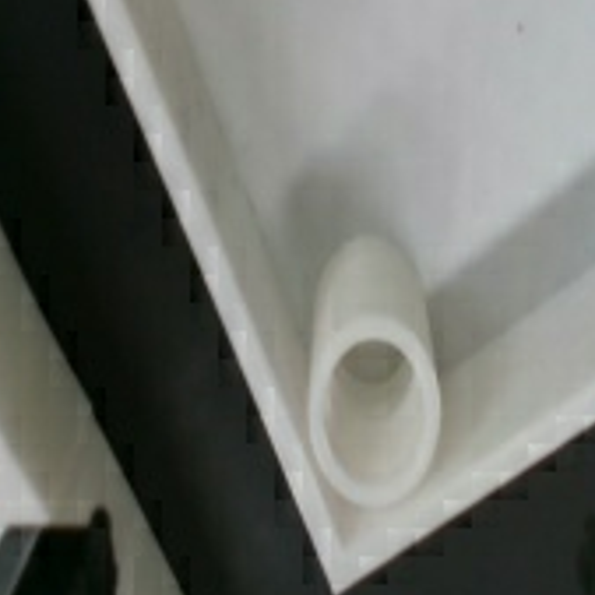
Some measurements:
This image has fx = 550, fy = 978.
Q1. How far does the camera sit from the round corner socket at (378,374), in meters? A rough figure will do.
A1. 0.16 meters

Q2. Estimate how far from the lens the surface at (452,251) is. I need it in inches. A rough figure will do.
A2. 6 inches

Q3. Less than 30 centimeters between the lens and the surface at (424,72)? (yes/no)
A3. yes

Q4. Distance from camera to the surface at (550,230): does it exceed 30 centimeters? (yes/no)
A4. no

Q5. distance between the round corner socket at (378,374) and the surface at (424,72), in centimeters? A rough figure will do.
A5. 5 centimeters

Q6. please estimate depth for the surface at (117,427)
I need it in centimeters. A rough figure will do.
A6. 18 centimeters

